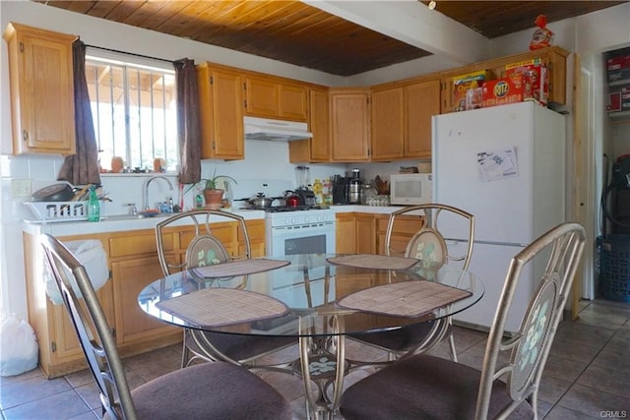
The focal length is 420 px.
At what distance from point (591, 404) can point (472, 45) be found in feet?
9.39

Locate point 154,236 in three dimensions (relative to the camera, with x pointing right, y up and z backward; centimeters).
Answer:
(-110, -18, -289)

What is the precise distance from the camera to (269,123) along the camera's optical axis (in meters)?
3.82

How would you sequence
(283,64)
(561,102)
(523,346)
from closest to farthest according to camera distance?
(523,346) < (561,102) < (283,64)

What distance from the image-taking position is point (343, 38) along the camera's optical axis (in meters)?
3.72

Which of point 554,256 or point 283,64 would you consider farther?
point 283,64

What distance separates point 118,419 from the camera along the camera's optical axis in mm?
1119

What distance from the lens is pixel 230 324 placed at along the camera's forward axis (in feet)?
3.97

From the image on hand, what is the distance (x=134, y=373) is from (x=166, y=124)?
6.71 feet

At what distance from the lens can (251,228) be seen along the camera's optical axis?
3.40 m

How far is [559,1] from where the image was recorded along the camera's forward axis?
122 inches

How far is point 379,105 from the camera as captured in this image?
14.1 feet

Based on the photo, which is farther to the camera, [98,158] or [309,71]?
[309,71]

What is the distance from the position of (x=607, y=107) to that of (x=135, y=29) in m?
4.52

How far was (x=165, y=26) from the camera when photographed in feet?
10.9

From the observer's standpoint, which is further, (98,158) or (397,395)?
(98,158)

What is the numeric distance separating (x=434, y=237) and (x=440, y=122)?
53.3 inches

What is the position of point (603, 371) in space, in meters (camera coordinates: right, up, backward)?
(1.68, -0.94, -2.45)

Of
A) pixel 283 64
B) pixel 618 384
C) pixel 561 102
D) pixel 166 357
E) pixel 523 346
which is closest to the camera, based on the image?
pixel 523 346

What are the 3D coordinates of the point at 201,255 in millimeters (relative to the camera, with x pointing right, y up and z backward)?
(-602, -240, -2230)

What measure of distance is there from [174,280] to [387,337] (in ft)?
3.01

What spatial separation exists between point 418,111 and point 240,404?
10.9 ft

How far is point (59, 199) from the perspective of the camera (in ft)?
8.95
